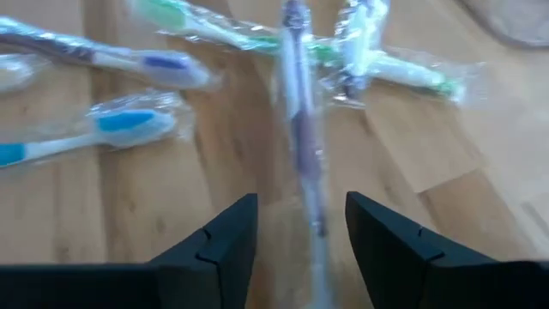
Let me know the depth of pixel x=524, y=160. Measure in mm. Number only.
135
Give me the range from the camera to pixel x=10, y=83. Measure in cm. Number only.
13.7
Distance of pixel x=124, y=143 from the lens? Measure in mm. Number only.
123
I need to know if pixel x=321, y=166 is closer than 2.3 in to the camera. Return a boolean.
False
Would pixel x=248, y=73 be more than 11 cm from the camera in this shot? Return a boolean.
True
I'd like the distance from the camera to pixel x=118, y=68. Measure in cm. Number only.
14.8
